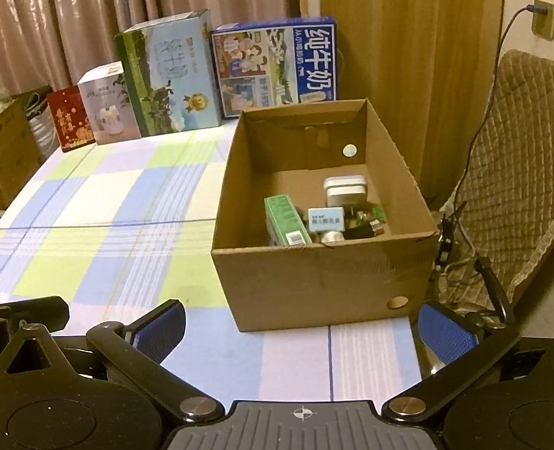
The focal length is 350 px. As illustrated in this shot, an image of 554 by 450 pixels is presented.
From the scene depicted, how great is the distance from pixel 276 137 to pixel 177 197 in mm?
208

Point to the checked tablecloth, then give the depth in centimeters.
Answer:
[103,217], 61.4 centimeters

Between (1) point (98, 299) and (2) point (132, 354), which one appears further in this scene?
(1) point (98, 299)

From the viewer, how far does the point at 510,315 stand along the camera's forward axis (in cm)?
38.8

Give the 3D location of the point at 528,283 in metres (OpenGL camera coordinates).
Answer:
(0.564, -0.136, -0.659)

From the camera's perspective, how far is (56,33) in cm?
138.7

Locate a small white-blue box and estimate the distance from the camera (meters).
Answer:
(326, 218), 0.400 meters

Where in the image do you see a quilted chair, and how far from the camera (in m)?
(537, 183), 0.610 m

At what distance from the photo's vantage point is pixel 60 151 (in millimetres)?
858

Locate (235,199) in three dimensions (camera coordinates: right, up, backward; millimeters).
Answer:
(-53, 33, -456)

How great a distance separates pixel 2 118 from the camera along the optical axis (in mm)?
1155

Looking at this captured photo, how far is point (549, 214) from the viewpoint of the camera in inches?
22.27

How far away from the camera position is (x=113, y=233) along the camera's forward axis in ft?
1.88

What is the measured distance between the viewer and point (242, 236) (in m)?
0.47

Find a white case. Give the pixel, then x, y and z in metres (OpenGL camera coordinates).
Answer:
(345, 189), at (0.095, 0.049, -0.493)

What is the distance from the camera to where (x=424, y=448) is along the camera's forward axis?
4.5cm

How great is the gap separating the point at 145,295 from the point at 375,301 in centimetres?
30.1

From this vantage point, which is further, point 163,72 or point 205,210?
point 163,72

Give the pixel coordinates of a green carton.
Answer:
[287,220]

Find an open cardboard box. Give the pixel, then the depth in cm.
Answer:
(323,274), 33.9 cm

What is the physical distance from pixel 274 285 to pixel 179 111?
1.956ft

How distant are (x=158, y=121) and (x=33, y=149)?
1088 mm

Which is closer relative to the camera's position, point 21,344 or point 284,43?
point 21,344
